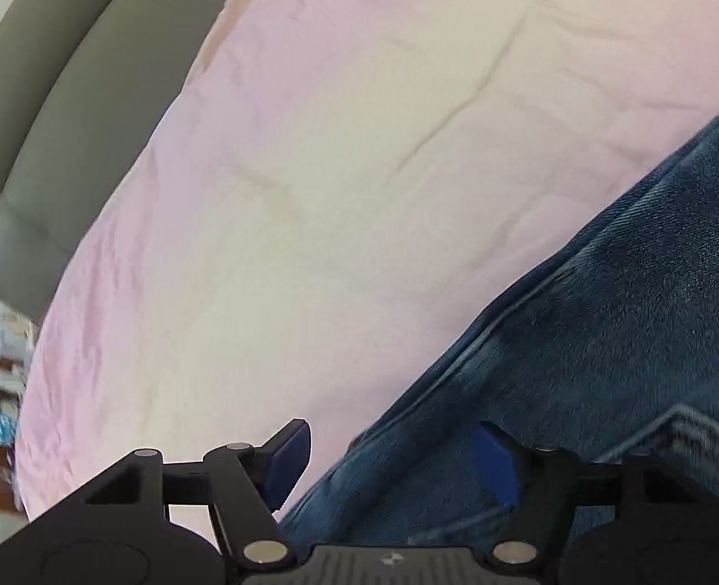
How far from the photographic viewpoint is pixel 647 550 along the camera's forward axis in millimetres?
50

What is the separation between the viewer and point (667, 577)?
4.2 centimetres

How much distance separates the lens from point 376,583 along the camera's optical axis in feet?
0.17

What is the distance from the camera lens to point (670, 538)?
51 millimetres

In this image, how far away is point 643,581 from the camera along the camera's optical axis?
0.04m

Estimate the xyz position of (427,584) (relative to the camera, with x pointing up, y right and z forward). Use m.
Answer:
(-0.043, 0.009, 0.052)

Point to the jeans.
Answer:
(646, 358)

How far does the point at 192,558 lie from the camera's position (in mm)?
56

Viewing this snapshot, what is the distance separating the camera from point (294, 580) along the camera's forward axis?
0.05m

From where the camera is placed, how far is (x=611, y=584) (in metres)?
0.04
